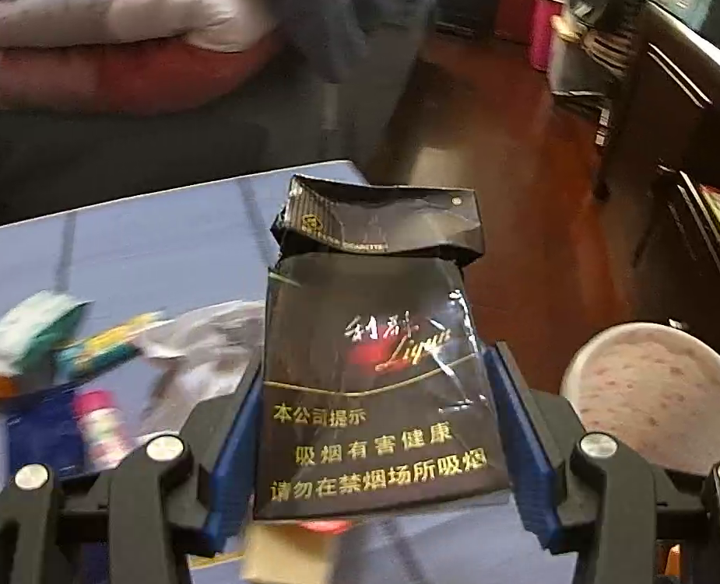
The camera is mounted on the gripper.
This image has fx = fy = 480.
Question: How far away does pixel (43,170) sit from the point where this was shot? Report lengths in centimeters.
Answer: 55.9 cm

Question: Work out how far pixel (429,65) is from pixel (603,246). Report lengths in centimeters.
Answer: 123.9 cm

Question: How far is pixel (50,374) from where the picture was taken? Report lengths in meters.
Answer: 0.254 m

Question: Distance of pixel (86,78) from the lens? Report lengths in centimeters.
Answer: 45.3 cm

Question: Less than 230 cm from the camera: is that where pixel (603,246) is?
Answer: yes

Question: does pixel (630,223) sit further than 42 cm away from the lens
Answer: yes

